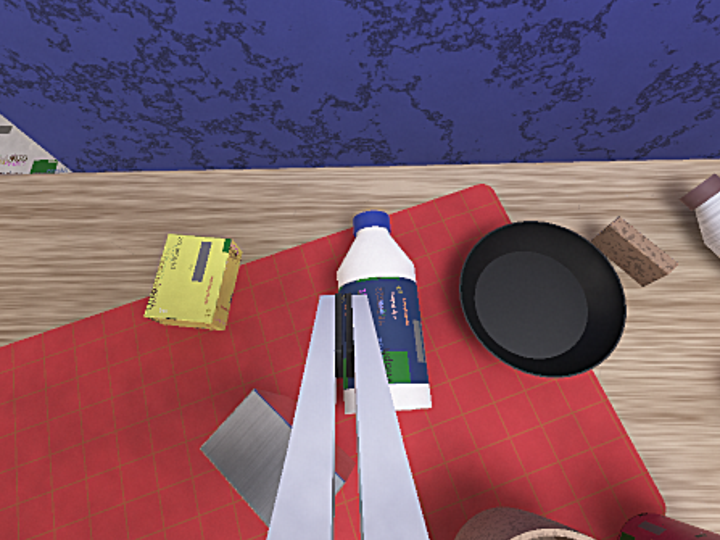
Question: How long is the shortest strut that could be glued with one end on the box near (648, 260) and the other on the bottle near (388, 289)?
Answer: 6 in

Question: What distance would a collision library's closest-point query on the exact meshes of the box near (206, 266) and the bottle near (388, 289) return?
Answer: 4 in

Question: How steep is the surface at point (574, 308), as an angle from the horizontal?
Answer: 0°

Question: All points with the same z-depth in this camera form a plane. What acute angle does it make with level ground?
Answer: 19°

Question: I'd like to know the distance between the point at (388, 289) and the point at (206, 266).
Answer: 6 in

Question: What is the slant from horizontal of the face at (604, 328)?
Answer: 57°

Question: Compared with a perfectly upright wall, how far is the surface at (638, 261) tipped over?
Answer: 1°

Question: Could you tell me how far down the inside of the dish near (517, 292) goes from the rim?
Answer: 1 in

